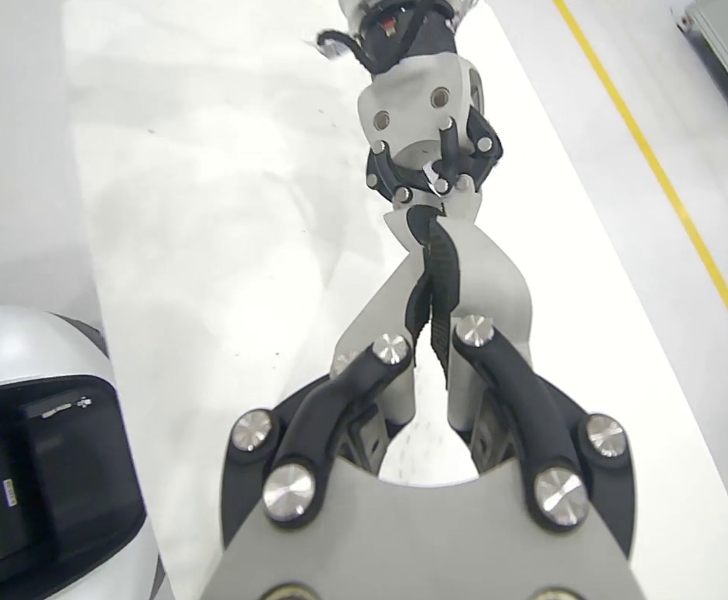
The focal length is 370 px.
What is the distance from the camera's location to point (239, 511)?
7.3 centimetres

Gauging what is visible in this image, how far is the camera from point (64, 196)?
0.99 m

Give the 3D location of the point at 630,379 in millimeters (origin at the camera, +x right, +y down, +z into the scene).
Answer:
(345, 107, 438)

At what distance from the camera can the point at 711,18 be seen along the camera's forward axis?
6.011 ft

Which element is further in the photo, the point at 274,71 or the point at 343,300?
the point at 274,71

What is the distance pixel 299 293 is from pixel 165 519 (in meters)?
0.21

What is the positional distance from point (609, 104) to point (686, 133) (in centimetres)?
60.8

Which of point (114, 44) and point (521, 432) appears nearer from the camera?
point (521, 432)

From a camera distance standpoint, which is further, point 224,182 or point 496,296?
point 224,182

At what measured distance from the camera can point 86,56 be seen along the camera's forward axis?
1.256ft

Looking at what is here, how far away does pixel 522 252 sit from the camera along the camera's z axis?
17.54 inches

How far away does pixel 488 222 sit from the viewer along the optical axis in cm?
44.4

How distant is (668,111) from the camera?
67.87 inches

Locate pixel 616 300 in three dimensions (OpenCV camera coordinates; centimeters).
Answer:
(35.0, 0.4, 46.0)

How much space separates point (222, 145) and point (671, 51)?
3.08m

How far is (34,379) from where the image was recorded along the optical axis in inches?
24.54

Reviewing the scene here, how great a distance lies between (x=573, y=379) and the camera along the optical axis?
1.381ft

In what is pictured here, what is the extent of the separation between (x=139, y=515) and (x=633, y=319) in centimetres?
84.9

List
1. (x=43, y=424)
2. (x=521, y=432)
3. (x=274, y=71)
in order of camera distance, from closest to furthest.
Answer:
1. (x=521, y=432)
2. (x=274, y=71)
3. (x=43, y=424)

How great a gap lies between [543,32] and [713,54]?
1810 mm

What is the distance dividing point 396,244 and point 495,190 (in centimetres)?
16.7

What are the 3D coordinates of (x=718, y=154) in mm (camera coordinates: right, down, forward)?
(2124, -843, 1748)

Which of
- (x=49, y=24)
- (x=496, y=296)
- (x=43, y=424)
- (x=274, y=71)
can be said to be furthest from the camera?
(x=49, y=24)
